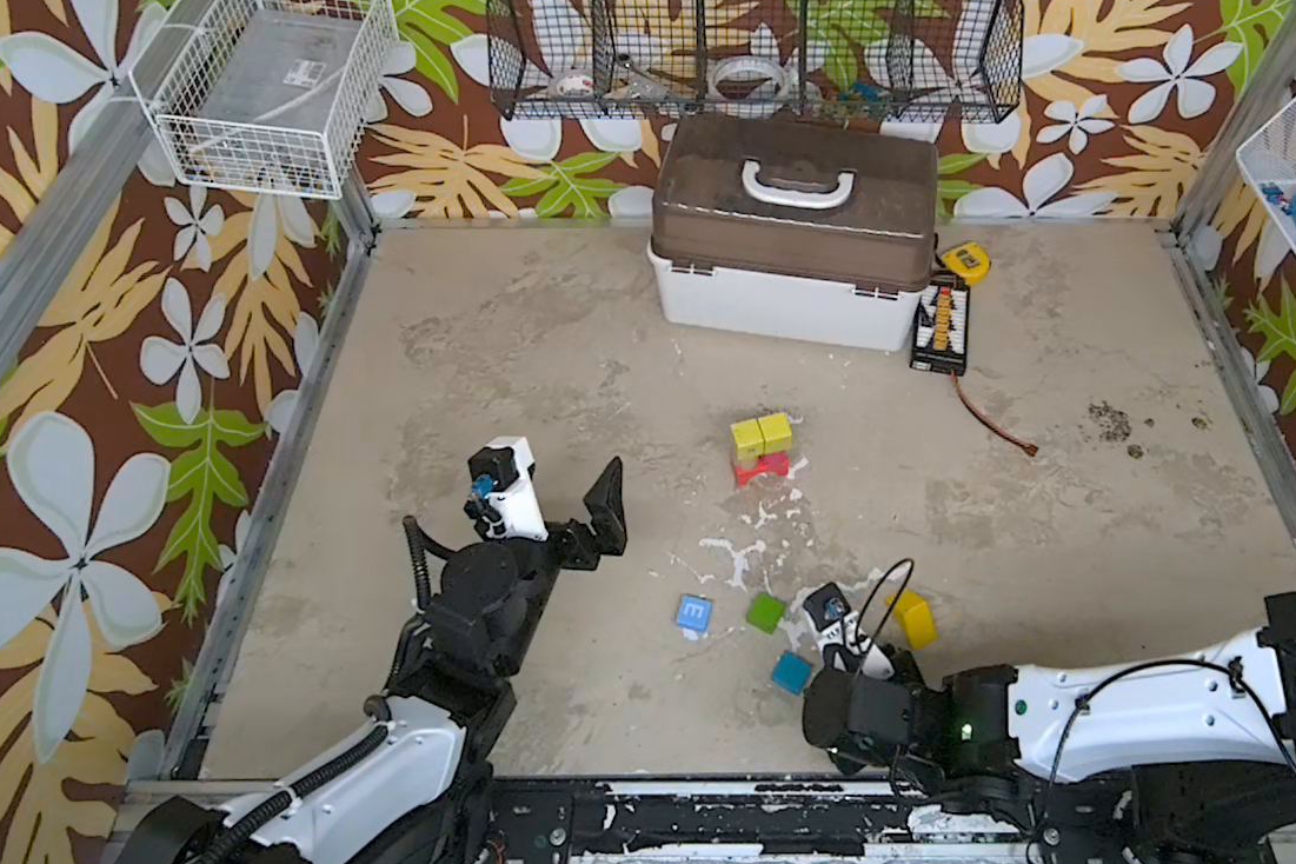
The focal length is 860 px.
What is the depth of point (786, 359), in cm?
108.2
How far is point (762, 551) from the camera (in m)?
0.92
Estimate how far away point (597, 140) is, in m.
1.16
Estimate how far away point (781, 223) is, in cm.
93.6
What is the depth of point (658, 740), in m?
0.81
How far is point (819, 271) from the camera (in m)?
0.97
